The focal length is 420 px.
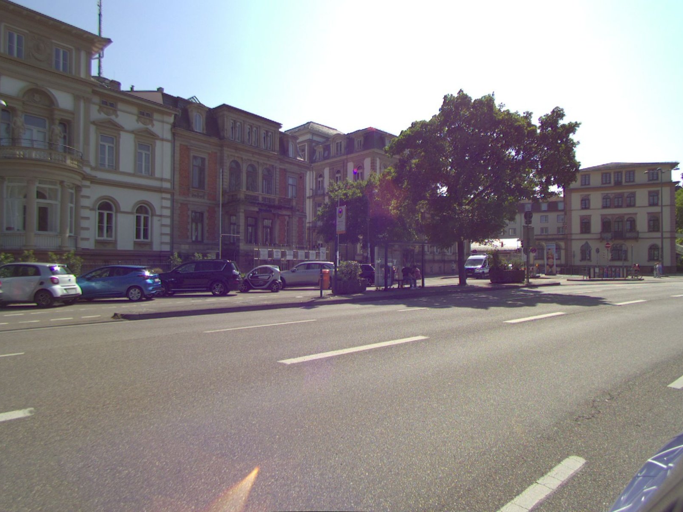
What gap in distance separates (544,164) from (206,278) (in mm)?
17131

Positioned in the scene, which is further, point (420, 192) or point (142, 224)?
point (142, 224)

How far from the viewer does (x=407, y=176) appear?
23.1 metres

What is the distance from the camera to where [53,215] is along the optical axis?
77.5ft

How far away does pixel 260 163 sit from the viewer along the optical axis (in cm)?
3675

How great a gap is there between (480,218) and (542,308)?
39.0 ft

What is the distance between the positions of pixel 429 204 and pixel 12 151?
23539 mm

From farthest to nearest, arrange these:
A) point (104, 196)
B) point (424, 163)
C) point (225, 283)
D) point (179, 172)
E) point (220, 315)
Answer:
point (179, 172) > point (104, 196) > point (424, 163) > point (225, 283) > point (220, 315)

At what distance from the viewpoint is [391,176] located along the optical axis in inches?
949

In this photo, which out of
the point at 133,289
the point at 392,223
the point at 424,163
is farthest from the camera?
the point at 392,223

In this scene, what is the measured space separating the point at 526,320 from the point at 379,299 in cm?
774

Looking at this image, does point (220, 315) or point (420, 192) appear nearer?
point (220, 315)

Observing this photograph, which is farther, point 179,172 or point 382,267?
point 179,172

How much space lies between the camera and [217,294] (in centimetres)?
1962

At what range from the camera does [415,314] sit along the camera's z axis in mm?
11318

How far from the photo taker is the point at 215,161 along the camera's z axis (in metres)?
33.5

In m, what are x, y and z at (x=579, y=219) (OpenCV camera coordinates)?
(38.11, -5.58, 69.82)

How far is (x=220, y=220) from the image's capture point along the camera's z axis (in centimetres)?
2772

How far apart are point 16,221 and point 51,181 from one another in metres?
2.71

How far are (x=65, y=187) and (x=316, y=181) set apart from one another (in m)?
41.5

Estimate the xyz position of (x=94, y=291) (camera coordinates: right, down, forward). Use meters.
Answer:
(-9.80, 1.34, 16.36)

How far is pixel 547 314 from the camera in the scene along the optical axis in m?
11.1

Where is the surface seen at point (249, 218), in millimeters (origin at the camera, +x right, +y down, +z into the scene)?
(-7970, -3129, 36081)
